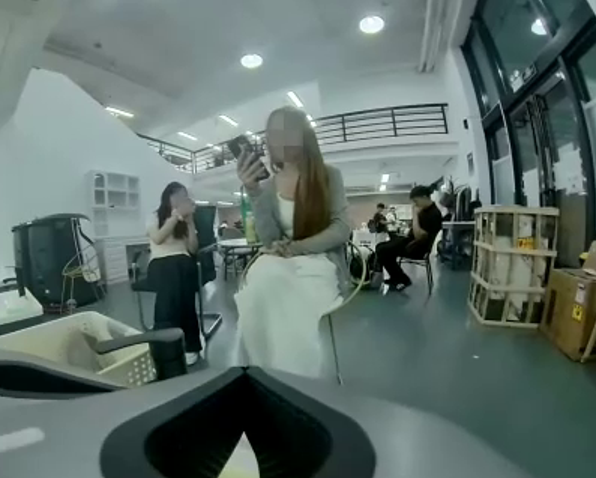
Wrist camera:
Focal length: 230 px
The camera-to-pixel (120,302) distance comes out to 194 cm.
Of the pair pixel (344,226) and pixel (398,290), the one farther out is pixel (398,290).
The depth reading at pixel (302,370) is 56 cm.
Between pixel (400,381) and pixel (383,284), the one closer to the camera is pixel (400,381).
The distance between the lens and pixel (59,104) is 198 cm.
